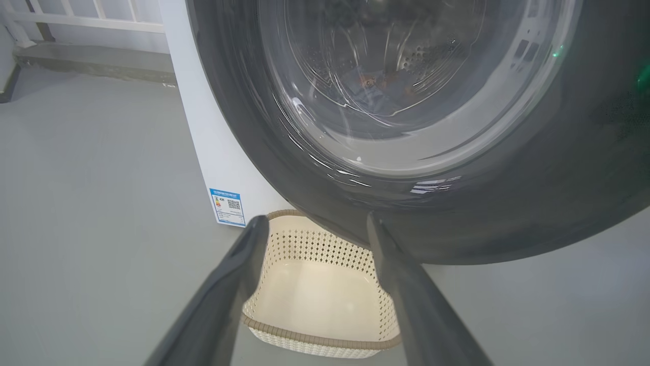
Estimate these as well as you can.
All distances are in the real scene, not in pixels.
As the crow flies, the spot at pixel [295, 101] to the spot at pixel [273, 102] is 3 centimetres.
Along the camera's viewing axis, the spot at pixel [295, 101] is 35 centimetres out.
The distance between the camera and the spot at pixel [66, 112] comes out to 85 centimetres.
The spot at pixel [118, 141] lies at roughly 76 centimetres from the camera.
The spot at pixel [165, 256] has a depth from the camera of 52 centimetres.
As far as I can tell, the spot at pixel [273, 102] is 34 centimetres from the camera.
